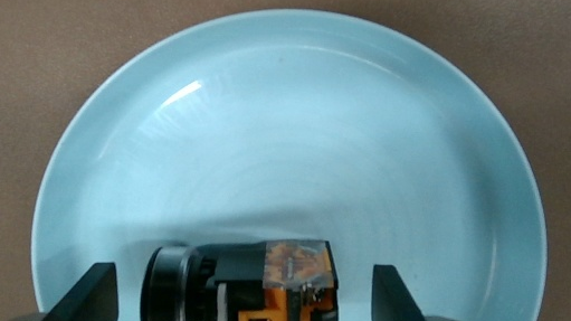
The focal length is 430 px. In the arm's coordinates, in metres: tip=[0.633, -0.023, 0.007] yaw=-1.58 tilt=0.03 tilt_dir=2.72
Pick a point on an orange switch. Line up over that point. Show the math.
Orange switch: at (243, 301)
Where the gripper would land: (244, 288)
Error right in the picture ≈ 0.002 m
Error up in the picture ≈ 0.006 m (measured in the arm's xy plane; from this camera angle, the point appears below the landing spot)
Picture right, in the arm's axes = (cos(yaw), sin(yaw)) = (cos(-1.58), sin(-1.58)) = (-0.009, -1.000)
Picture up, in the arm's axes = (-sin(yaw), cos(yaw)) = (1.000, -0.009)
Move = error right × picture right + error up × picture up = 0.002 × (-0.009, -1.000) + 0.006 × (1.000, -0.009) = (0.006, -0.002) m
Goal = tip + move = (0.633, -0.023) + (0.006, -0.002) = (0.639, -0.025) m
Length of the move = √(0.006² + (-0.002)²) = 0.006 m
Already lined up (within 0.02 m)? 0.006 < 0.02, so yes
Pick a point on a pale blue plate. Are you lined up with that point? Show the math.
Pale blue plate: at (289, 131)
Where the gripper would land: (244, 288)
Error right in the picture ≈ 0.018 m
Error up in the picture ≈ 0.059 m
Picture right, in the arm's axes = (cos(yaw), sin(yaw)) = (cos(-1.58), sin(-1.58)) = (-0.009, -1.000)
Picture up, in the arm's axes = (-sin(yaw), cos(yaw)) = (1.000, -0.009)
Move = error right × picture right + error up × picture up = 0.018 × (-0.009, -1.000) + 0.059 × (1.000, -0.009) = (0.059, -0.019) m
Goal = tip + move = (0.633, -0.023) + (0.059, -0.019) = (0.692, -0.042) m
Length of the move = √(0.059² + (-0.019)²) = 0.062 m
Lined up (within 0.02 m)? 0.062 ≥ 0.02, so no
